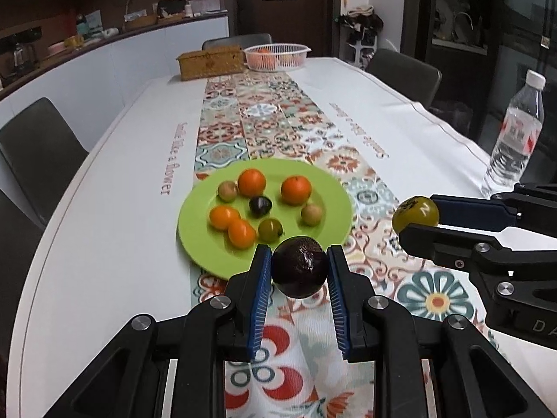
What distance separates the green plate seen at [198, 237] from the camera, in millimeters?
295
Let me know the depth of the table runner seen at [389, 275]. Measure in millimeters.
270
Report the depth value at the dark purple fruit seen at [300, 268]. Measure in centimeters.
10.8
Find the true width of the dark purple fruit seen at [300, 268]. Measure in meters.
0.026
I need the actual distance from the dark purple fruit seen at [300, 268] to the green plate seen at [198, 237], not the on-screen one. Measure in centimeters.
22.3
